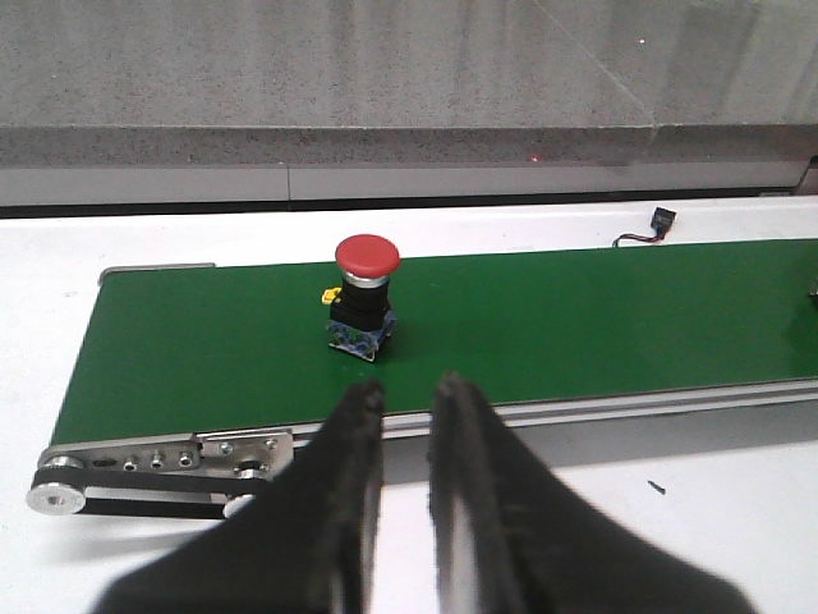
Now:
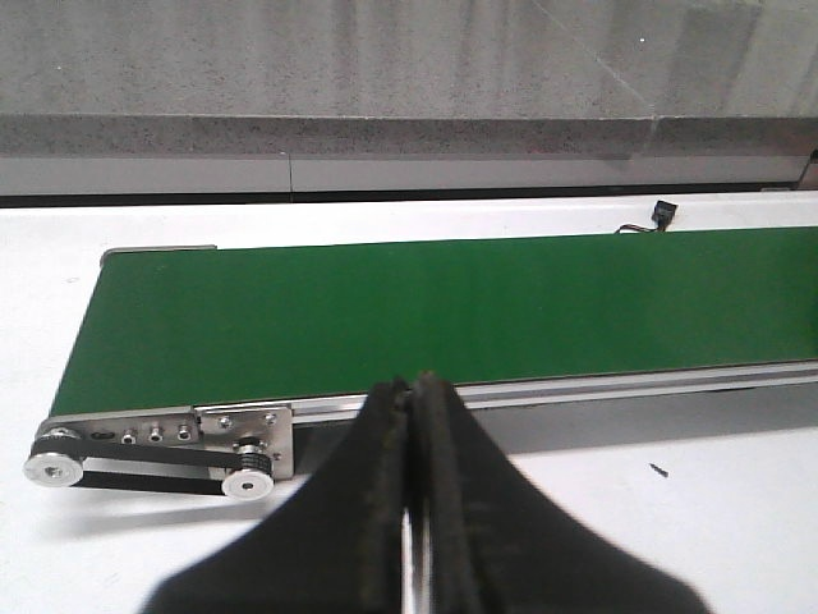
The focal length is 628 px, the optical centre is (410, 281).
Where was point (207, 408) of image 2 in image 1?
[208, 435]
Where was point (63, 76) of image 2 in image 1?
[58, 84]
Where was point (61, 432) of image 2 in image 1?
[63, 461]
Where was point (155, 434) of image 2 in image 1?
[156, 461]
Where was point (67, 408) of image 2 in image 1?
[67, 437]
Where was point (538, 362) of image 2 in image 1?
[538, 384]
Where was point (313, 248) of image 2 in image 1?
[313, 265]
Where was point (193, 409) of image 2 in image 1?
[194, 436]
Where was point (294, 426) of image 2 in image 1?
[295, 450]
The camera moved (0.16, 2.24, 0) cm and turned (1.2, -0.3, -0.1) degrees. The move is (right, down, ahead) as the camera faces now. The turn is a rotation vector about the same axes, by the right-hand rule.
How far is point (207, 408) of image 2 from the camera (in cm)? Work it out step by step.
Same point in image 1: (208, 435)
Lens distortion: small
Without the rotation = (208, 435) rotated by (-1.2, 0.3, 0.1) degrees = (210, 448)
Parallax in y = 448 - 408 = 40 px
Pixels from centre = 448 - 281 = 167 px
Depth = (focal length · move down - pixels from centre · move ahead) / parallax = (628 · 2.24 - 167 · 0) / 40 = (1406.72 - 0) / 40 = 1406.72 / 40 = 35.2 cm
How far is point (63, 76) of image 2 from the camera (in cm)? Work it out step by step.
Same point in image 1: (58, 84)
Lens distortion: small
Without the rotation = (58, 84) rotated by (-1.2, 0.3, 0.1) degrees = (65, 98)
Parallax in y = 98 - 76 = 22 px
Pixels from centre = 98 - 281 = -183 px
Depth = (focal length · move down - pixels from centre · move ahead) / parallax = (628 · 2.24 - (-183) · 0) / 22 = (1406.72 - 0) / 22 = 1406.72 / 22 = 63.9 cm
